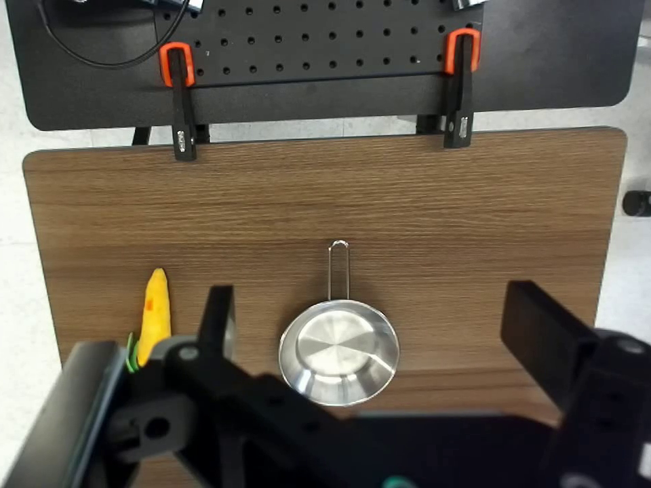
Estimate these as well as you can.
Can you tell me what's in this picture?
A small metal pan and a long yellow-orange item with a green end lie on a brown wood-grain table, with a black perforated surface and two clamps behind it and dark gripper parts in the foreground.

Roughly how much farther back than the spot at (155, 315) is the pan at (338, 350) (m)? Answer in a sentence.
The distance from the camera to the pan at (338, 350) exceeds that to the spot at (155, 315) by 0.08 metres.

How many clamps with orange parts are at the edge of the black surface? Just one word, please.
Two

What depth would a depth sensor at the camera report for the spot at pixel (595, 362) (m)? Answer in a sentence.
The distance between the lens and the spot at pixel (595, 362) is 0.12 metres.

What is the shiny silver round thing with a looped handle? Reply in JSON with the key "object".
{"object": "small metal pan"}

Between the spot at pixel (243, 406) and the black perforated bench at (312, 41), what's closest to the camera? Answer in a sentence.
From the camera's viewpoint, the closer of the spot at pixel (243, 406) and the black perforated bench at (312, 41) is the spot at pixel (243, 406).

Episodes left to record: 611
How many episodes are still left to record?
There are 611 episodes left to record.

